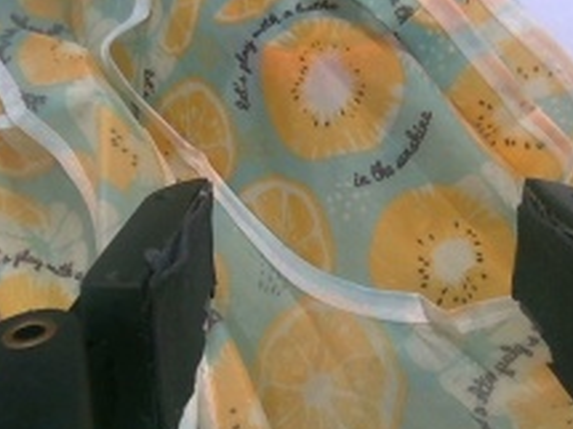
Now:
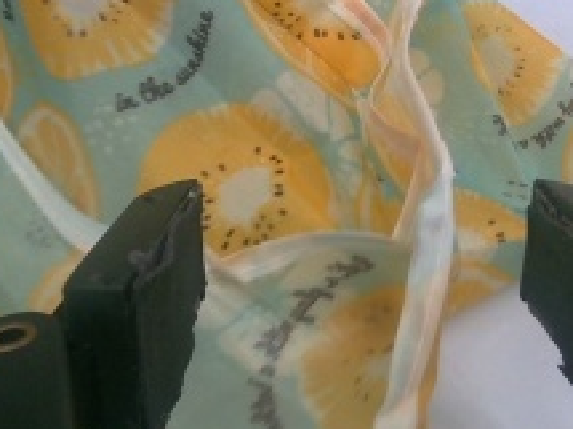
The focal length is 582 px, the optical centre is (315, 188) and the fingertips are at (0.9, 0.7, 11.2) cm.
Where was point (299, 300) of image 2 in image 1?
[504, 354]
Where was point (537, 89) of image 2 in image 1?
out of view
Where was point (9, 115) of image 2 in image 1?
[229, 182]
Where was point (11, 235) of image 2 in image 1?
[246, 283]
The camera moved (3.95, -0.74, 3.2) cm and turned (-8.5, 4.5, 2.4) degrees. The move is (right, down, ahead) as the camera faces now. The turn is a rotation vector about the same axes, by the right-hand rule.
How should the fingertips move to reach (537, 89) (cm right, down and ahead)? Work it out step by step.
In image 1: out of view, so can't triangulate
Depth by eye ≈ 18.1 cm
Right of the camera = (x - centre x) * depth / focal length = (537 - 315) * 18.1 / 582 = 6.9 cm
Down from the camera = (y - centre y) * depth / focal length = (89 - 188) * 18.1 / 582 = -3.1 cm
Offset = (right, down, depth) - fingertips = (6.9, -3.1, 18.1) - (0.9, 0.7, 11.2) = (6.0, -3.8, 6.9) cm
Between the fingers? no
